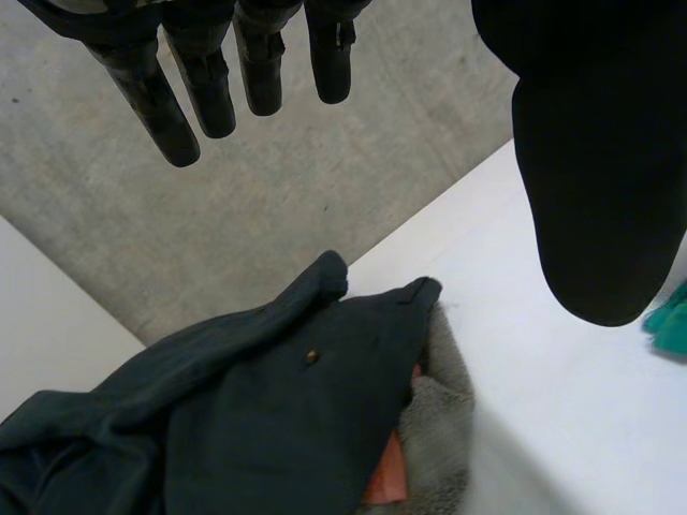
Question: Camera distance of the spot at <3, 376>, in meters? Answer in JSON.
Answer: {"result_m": 0.514}

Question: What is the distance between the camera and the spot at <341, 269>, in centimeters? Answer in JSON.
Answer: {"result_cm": 49.6}

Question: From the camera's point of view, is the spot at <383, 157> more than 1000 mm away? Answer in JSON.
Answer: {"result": false}

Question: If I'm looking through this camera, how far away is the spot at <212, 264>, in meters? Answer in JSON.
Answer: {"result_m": 0.658}

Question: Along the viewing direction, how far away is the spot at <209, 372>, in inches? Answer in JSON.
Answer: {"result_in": 14.0}

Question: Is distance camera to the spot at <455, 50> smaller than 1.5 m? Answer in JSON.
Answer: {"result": true}

